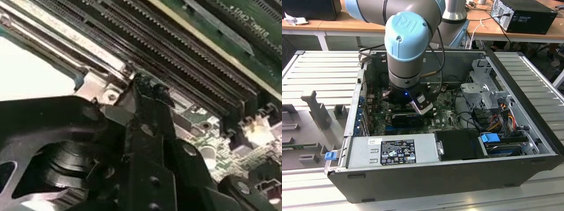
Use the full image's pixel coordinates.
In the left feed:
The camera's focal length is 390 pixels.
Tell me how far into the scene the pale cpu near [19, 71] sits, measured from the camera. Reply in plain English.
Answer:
The z-distance from the camera to the pale cpu near [19, 71] is 15.8 cm.
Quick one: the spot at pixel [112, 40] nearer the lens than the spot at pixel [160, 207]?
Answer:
nope
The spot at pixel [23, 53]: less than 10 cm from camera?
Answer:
nope
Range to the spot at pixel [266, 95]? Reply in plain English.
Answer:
Seen from the camera, the spot at pixel [266, 95] lies at a depth of 14.7 cm.
